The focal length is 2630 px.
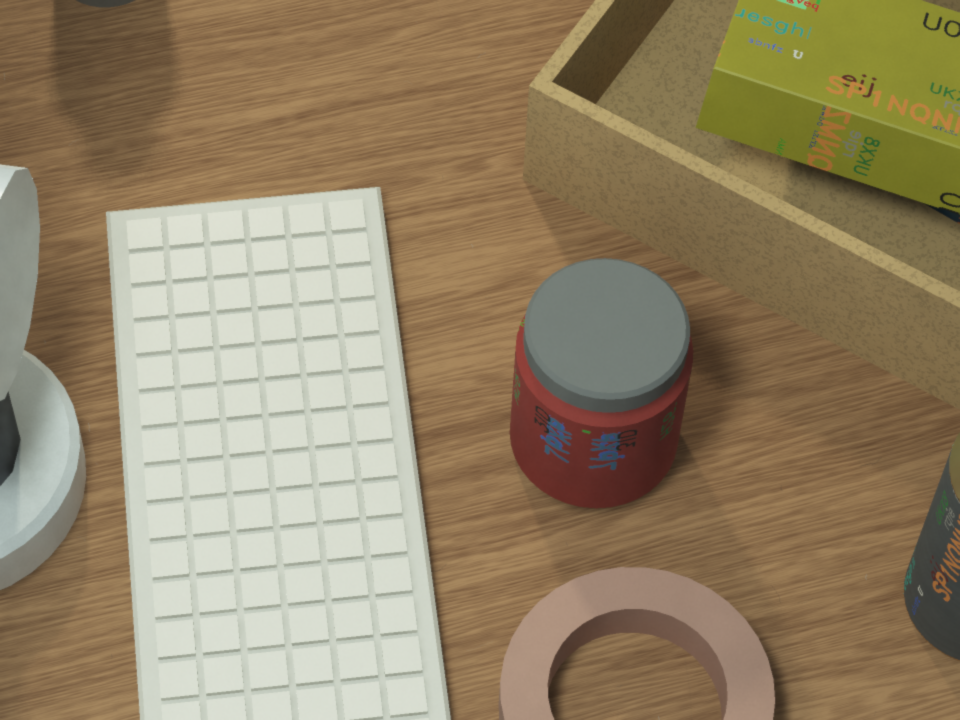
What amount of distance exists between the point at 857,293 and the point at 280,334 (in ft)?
0.861

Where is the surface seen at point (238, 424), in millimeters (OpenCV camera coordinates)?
(-108, 29, 1177)

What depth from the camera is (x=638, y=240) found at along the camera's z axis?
125.4 centimetres

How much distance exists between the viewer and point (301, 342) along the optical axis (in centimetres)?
120.4

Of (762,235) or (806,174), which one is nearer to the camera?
(762,235)

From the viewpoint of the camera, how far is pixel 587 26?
1.225 metres

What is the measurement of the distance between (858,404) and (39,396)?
14.64 inches

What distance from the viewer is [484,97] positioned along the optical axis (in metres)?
1.295

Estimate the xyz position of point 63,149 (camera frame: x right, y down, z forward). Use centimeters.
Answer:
(-20.2, -10.2, 127.3)

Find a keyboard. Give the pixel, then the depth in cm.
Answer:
[271,464], 117.1 cm

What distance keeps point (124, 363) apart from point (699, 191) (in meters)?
0.273

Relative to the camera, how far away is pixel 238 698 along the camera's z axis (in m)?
1.109

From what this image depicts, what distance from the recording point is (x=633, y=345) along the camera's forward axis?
1.107m

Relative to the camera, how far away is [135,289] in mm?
1213

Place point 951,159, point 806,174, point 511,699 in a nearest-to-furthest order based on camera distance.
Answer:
point 511,699 < point 951,159 < point 806,174

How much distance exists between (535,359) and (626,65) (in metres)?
0.252

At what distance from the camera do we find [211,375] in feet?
3.904
